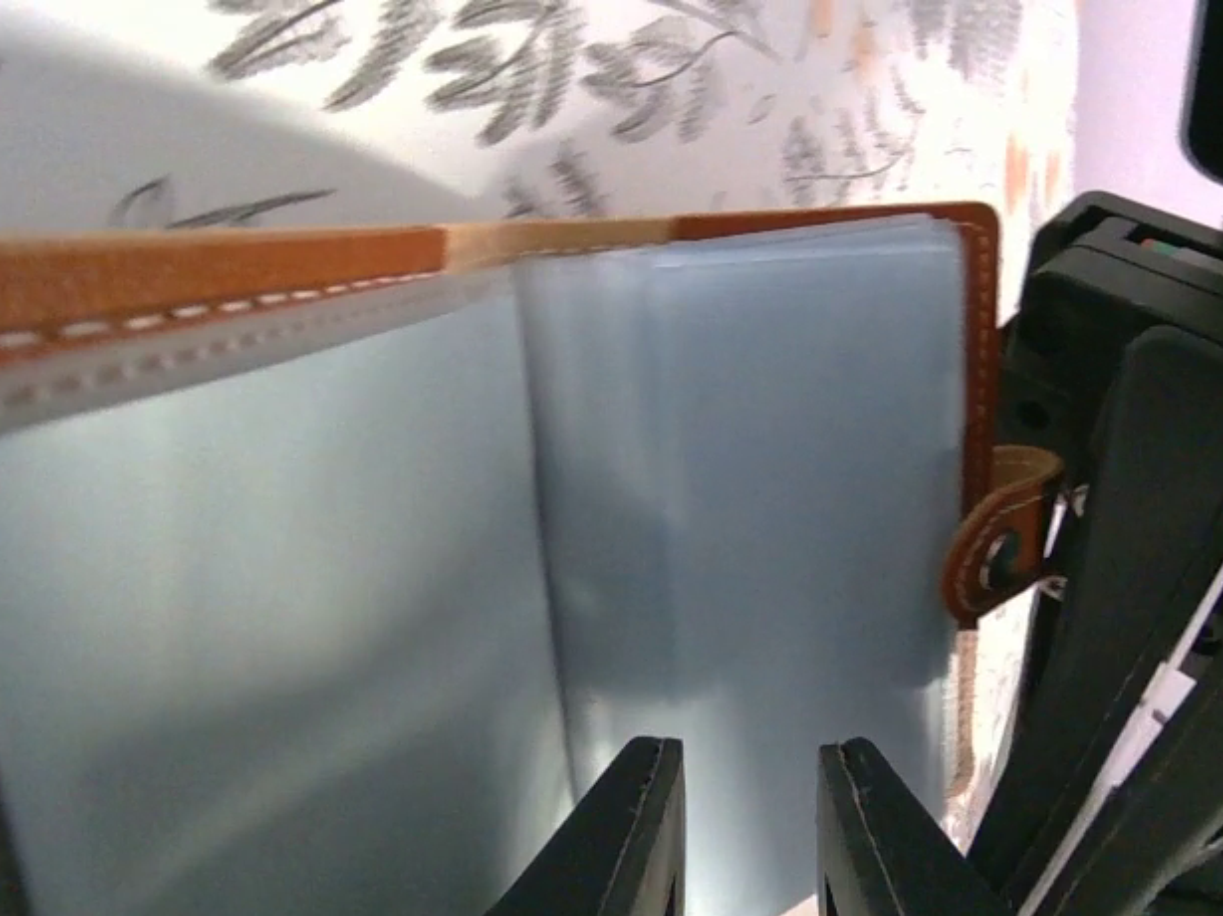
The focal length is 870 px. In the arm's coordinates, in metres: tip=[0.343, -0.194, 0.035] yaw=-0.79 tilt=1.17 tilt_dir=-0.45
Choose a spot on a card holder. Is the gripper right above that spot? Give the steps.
Card holder: at (345, 492)
Where the gripper would land: (553, 745)
Gap right in the picture ≈ -0.030 m
Gap up in the picture ≈ 0.035 m
Picture right, in the arm's axes = (cos(yaw), sin(yaw)) = (cos(-0.79), sin(-0.79)) = (0.704, -0.710)
Picture up, in the arm's axes = (-sin(yaw), cos(yaw)) = (0.710, 0.704)
Move = gap right × picture right + gap up × picture up = -0.030 × (0.704, -0.710) + 0.035 × (0.710, 0.704) = (0.004, 0.046) m
Goal = tip + move = (0.343, -0.194) + (0.004, 0.046) = (0.347, -0.148) m
Length of the move = √(0.004² + 0.046²) = 0.046 m
Lined up (within 0.02 m)? 0.046 ≥ 0.02, so no
